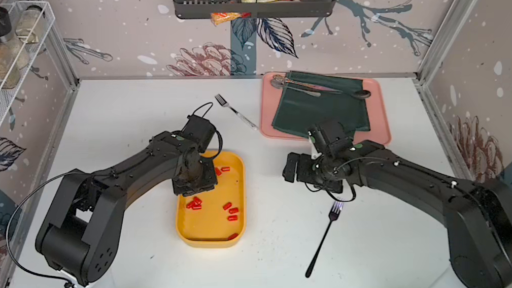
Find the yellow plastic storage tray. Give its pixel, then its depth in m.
(215, 218), 0.917 m
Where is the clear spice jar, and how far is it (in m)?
(30, 20), 0.877 m
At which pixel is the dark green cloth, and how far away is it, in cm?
(298, 111), 114.9 cm
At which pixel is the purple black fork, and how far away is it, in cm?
(336, 209), 92.8 cm
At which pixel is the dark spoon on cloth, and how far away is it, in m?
(281, 81), 1.206 m
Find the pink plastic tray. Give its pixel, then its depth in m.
(378, 134), 1.079 m
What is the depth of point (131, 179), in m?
0.54
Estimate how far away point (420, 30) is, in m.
1.18
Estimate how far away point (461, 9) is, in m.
1.04
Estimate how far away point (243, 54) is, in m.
1.23
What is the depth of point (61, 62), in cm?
119.9
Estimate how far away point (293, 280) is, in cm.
83.1
